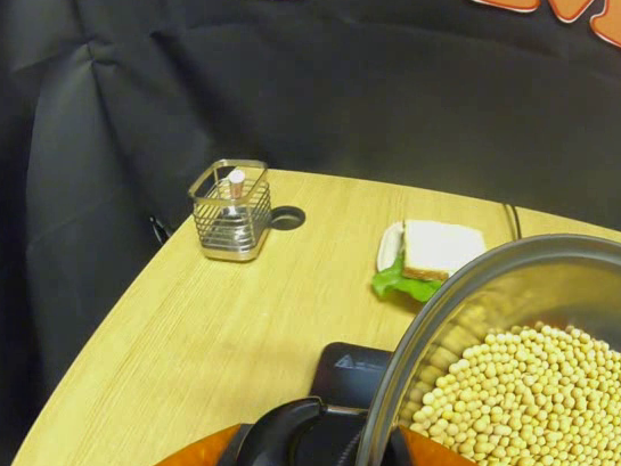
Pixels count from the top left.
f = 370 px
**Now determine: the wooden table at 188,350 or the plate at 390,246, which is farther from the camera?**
plate

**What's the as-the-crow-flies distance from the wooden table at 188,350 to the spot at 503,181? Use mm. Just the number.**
552

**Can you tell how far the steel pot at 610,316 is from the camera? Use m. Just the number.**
0.178

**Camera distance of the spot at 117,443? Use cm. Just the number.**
22.1

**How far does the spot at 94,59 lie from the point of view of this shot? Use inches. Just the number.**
20.9

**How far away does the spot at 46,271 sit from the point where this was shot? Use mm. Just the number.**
553

